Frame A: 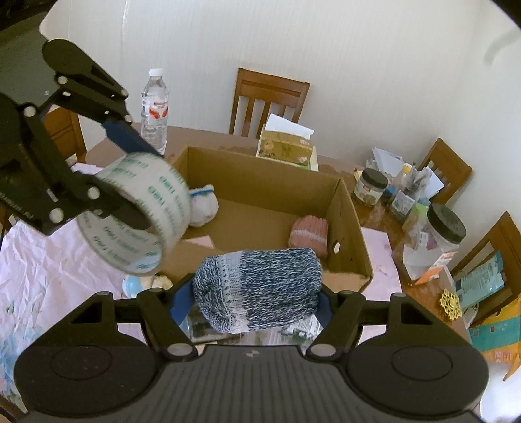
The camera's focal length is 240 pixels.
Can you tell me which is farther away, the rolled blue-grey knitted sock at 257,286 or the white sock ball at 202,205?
white sock ball
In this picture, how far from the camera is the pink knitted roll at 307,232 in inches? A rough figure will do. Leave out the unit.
16
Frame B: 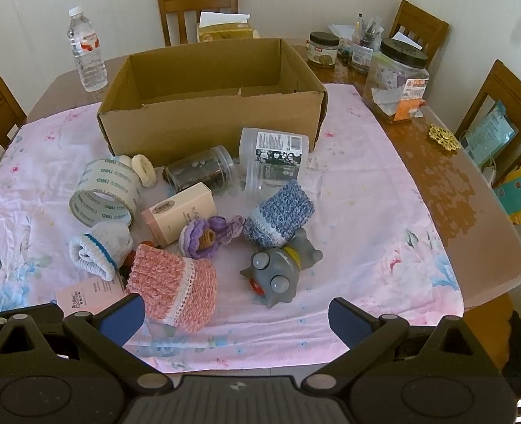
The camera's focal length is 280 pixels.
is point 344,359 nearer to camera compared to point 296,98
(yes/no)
yes
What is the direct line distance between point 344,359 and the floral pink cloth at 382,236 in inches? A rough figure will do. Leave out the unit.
12
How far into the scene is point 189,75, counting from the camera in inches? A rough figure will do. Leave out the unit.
19
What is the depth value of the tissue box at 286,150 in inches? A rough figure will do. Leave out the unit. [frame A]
23
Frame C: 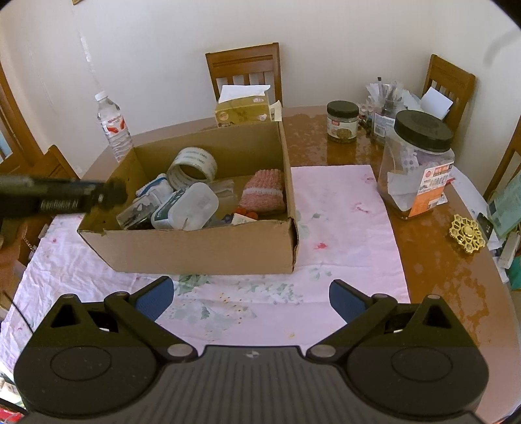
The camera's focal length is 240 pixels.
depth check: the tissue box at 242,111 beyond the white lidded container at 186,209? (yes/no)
yes
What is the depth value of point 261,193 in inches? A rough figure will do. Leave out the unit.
14
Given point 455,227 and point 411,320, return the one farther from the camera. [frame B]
point 455,227
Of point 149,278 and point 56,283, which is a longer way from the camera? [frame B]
point 56,283
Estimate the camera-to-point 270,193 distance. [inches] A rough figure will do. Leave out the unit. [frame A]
18
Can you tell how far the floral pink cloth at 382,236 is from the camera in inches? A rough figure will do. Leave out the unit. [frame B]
13
